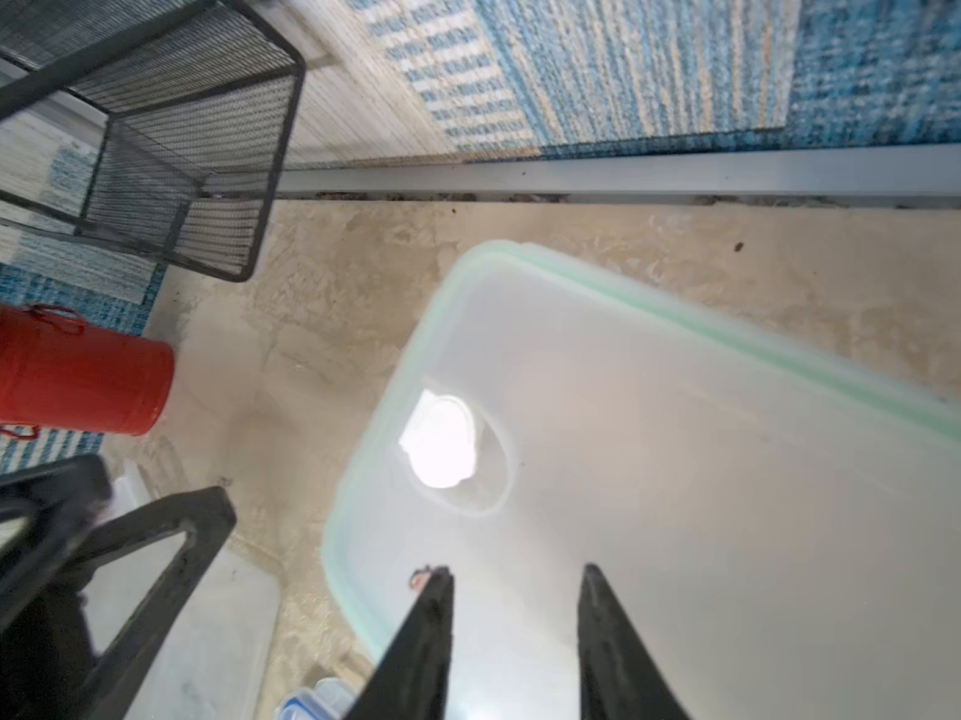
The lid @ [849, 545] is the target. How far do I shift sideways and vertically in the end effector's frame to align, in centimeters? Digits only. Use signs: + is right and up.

+11.5, -2.9

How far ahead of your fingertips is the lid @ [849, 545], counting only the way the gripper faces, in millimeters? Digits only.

40

